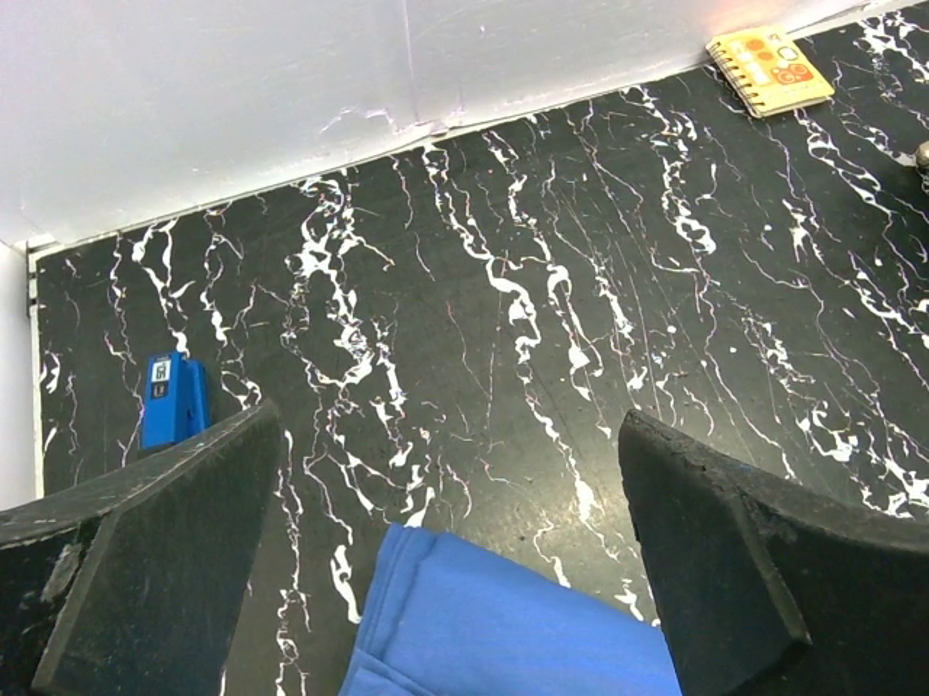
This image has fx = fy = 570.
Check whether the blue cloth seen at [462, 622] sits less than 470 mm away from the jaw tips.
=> yes
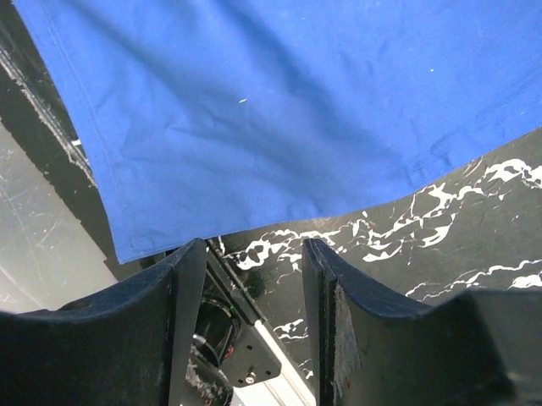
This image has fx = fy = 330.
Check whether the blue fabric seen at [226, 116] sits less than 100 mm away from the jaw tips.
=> no
